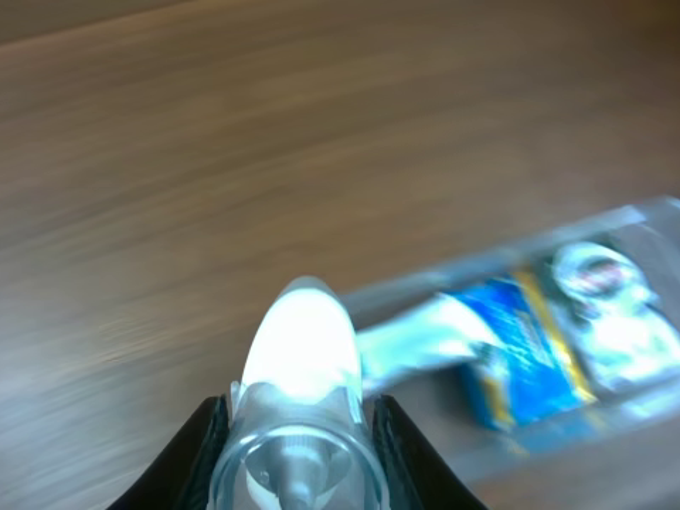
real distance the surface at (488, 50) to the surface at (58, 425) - 56.8 cm
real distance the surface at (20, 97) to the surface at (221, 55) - 21.7 cm
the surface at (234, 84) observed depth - 48.5 cm
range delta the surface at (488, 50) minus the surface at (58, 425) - 17.8 cm
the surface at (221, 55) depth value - 49.7 cm
